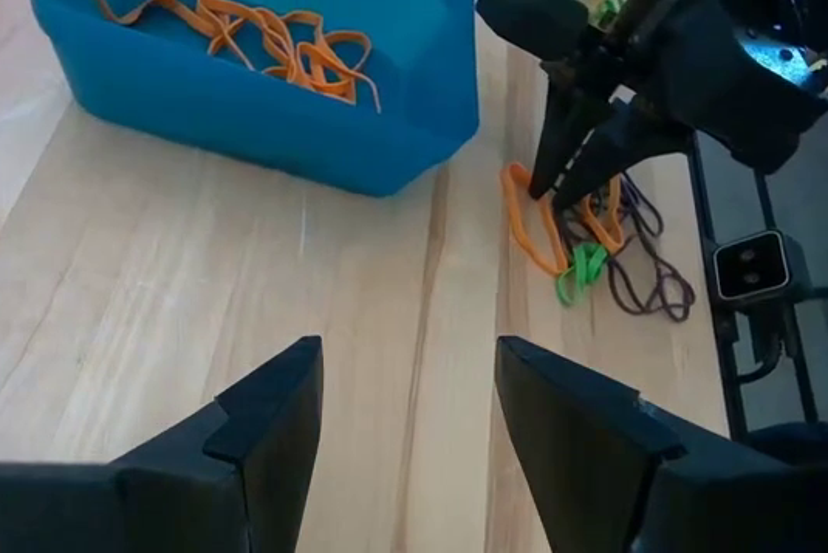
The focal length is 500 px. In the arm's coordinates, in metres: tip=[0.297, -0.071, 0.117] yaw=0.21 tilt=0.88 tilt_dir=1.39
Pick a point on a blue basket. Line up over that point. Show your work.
Blue basket: pixel (163, 89)
Going straight down, the gripper lands at: (268, 439)
Error right in the image ≈ -0.067 m
Error up in the image ≈ 0.129 m
Image right, in the arm's axes = (cos(yaw), sin(yaw)) = (cos(0.21), sin(0.21)) = (0.978, 0.208)
Image up, in the arm's axes = (-sin(yaw), cos(yaw)) = (-0.208, 0.978)
Move = error right × image right + error up × image up = -0.067 × (0.978, 0.208) + 0.129 × (-0.208, 0.978) = (-0.092, 0.112) m
Goal = tip + move = (0.297, -0.071) + (-0.092, 0.112) = (0.205, 0.041) m
Length of the move = √((-0.092)² + 0.112²) = 0.145 m
Lined up before the move (within 0.02 m)? 0.145 ≥ 0.02, so no
